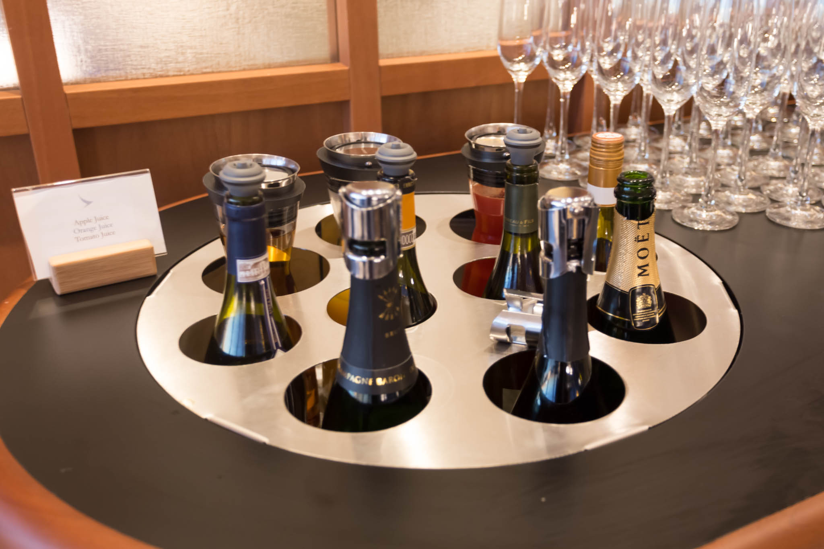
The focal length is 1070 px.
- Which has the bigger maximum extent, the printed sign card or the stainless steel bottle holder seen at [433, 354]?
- The stainless steel bottle holder
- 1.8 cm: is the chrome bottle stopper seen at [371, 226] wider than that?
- Yes
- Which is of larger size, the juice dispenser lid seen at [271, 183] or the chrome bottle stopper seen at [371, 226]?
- The juice dispenser lid
